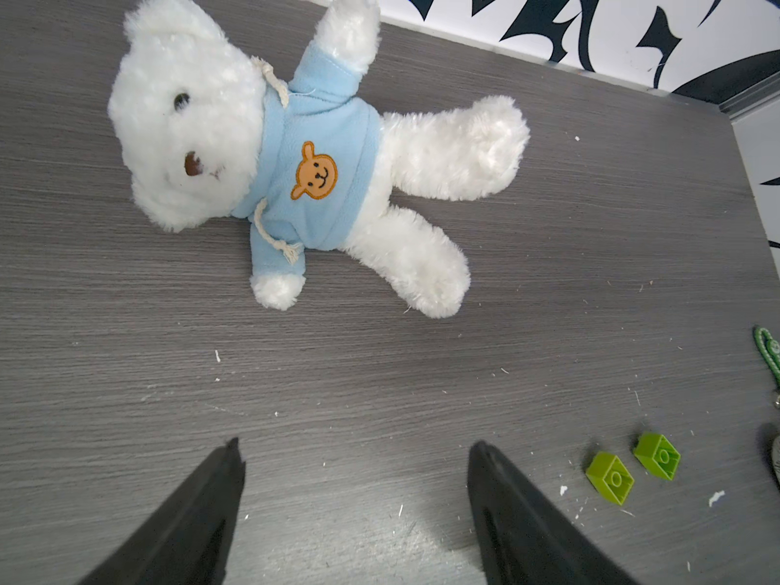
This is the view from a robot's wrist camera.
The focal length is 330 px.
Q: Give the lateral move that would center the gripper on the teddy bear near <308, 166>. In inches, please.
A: 1.2 in to the left
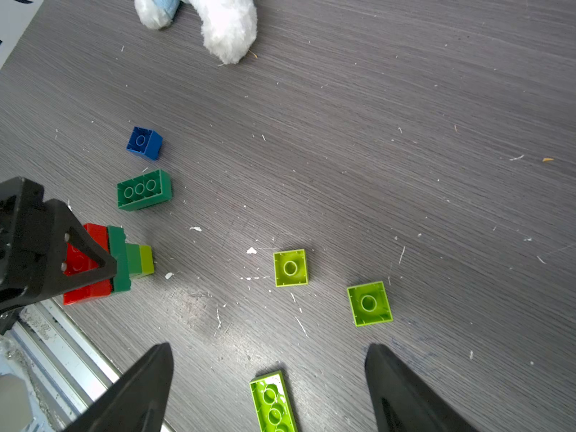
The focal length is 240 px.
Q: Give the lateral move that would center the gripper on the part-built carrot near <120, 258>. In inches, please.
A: 6.1 in to the left
